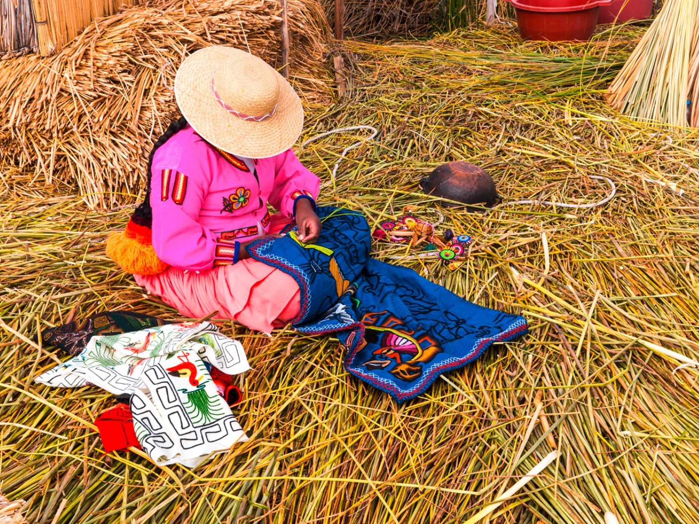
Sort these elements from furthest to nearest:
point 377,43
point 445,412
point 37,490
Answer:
point 377,43 → point 445,412 → point 37,490

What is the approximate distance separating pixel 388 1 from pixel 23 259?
3.98 meters

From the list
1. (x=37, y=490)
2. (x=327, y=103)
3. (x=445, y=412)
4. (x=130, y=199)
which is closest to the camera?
(x=37, y=490)

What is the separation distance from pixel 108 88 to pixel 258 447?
204cm

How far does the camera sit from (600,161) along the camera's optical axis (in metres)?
3.25

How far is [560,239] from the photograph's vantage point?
8.76 feet

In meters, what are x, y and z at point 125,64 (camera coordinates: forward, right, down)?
(3.00, -1.07, -0.95)

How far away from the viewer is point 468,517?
1.60 m

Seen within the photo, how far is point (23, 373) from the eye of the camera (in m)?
1.92

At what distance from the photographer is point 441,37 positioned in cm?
514

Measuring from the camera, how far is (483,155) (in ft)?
11.2

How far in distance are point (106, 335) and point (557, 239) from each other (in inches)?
71.1

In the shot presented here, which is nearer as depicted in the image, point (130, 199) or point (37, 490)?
point (37, 490)

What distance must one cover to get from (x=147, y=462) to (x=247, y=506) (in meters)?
0.30

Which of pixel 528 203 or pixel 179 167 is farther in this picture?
pixel 528 203

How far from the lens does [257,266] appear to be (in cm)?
210

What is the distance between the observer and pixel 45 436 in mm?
1706

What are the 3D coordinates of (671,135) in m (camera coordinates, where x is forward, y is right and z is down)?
(3.46, 1.74, -0.68)

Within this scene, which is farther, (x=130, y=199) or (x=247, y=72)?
(x=130, y=199)

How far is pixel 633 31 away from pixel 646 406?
12.9 feet

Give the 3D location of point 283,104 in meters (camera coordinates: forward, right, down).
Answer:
(2.17, -0.23, -0.54)

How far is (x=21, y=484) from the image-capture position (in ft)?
5.15

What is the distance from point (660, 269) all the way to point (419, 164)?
1302 mm
